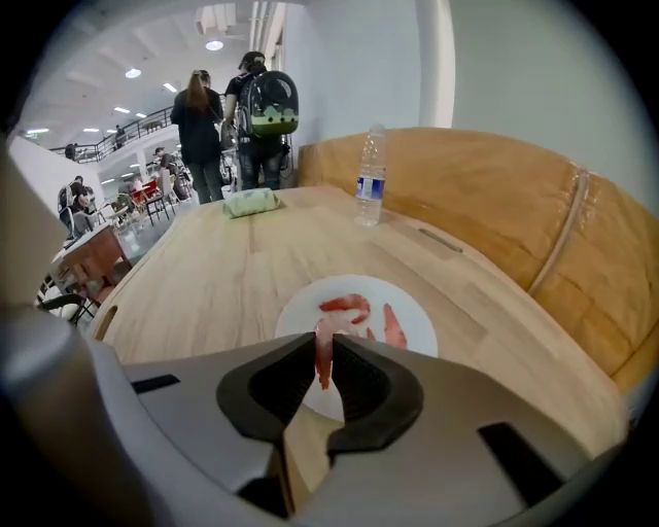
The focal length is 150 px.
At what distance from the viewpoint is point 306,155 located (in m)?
1.13

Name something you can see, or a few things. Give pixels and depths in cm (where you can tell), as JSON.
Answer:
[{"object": "white plate", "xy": [299, 308], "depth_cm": 17.4}, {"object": "shrimp", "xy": [325, 326]}]

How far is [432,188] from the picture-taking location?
36.3 centimetres

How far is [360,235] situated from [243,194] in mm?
373

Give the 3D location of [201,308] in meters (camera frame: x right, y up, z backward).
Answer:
(-0.167, -0.063, -0.167)

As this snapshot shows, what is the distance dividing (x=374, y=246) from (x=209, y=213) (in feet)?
1.94

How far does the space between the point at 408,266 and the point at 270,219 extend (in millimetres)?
362

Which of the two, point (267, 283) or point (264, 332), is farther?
point (267, 283)

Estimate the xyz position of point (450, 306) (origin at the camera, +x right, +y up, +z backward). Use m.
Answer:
(0.163, -0.062, -0.173)

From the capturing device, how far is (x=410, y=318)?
15.9cm

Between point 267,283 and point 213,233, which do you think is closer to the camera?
point 267,283

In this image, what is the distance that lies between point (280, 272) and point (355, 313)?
0.13m

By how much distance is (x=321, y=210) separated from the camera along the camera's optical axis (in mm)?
472

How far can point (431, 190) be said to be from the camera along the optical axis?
1.205 ft

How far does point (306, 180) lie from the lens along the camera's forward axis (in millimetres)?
1207

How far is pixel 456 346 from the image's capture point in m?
0.13

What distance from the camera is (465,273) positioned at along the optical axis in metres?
0.23

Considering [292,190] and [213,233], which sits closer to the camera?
[213,233]
